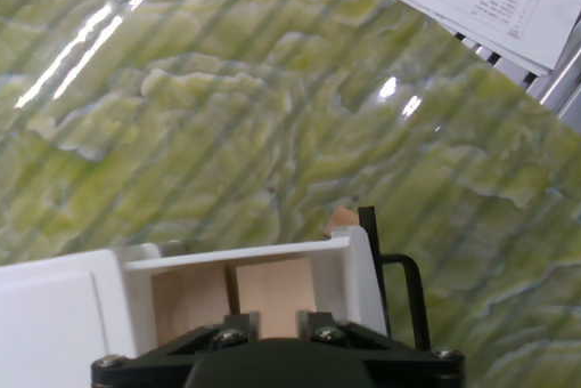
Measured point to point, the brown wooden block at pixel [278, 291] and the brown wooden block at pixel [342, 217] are 154 millimetres apart.
